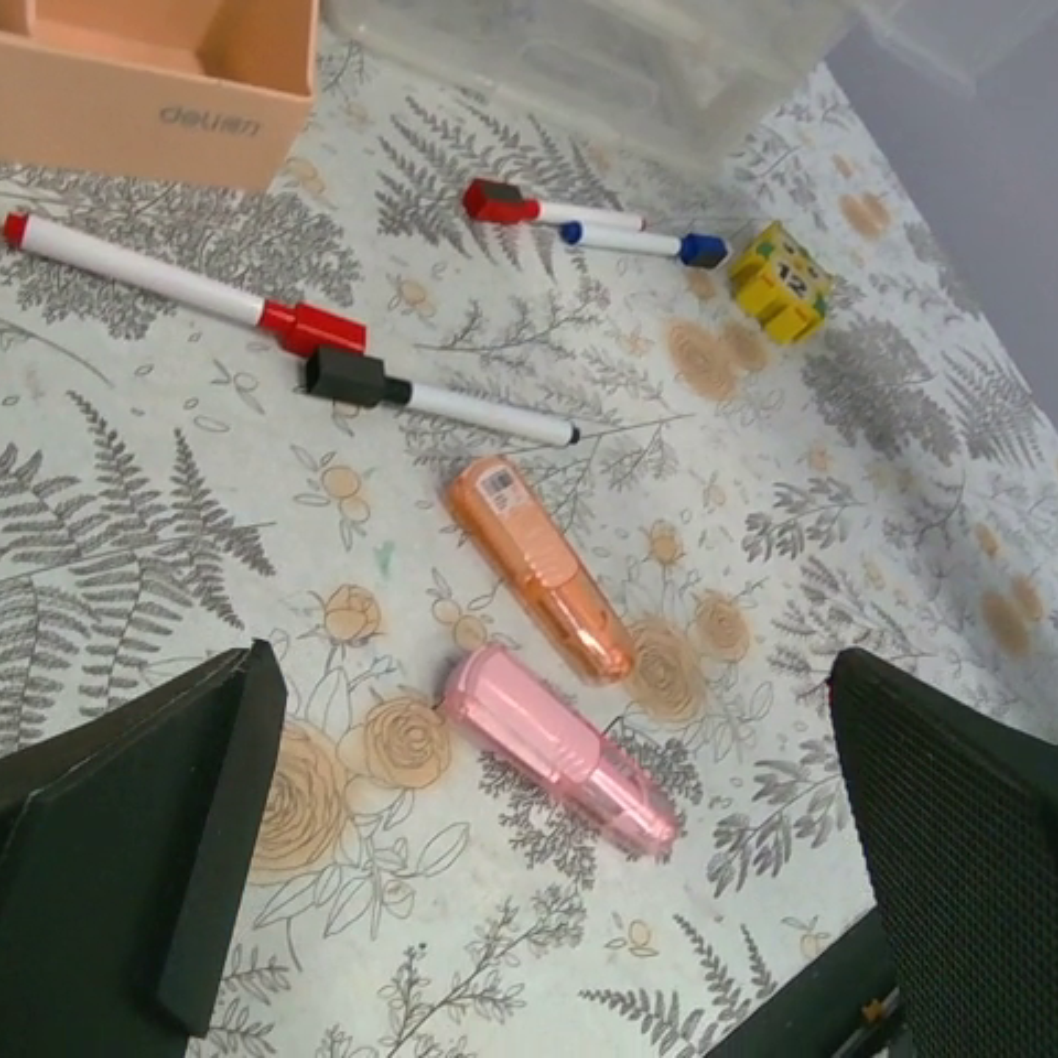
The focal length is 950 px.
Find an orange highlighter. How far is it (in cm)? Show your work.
Pixel: (499, 508)
Endpoints: (467, 467), (615, 678)
Size in the image = sqrt((615 - 467)^2 + (678 - 467)^2) = 258 px
True size: about 8.4 cm
Distance = focal length * true size / size in the image = 950 * 8.4 / 258 = 30.9 cm
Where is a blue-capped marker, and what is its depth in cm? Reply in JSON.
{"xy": [699, 252], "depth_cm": 47.1}
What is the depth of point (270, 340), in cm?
30.0
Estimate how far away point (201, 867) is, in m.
0.116
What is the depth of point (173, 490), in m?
0.258
